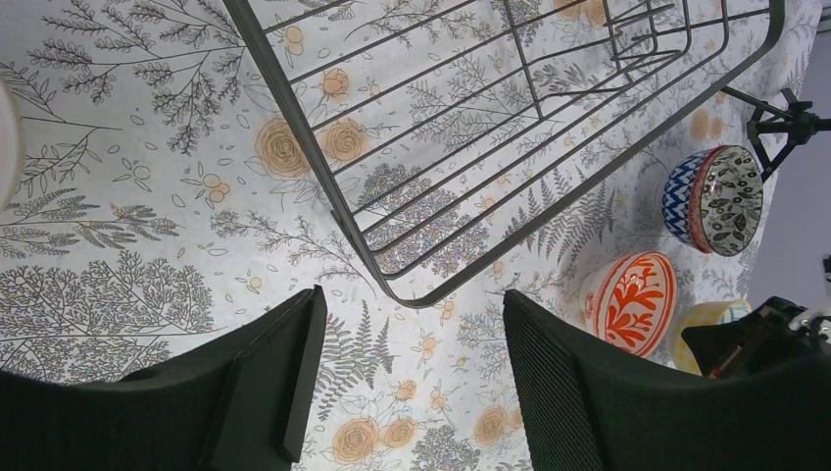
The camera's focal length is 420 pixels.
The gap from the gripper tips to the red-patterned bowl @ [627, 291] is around 0.39 meters.
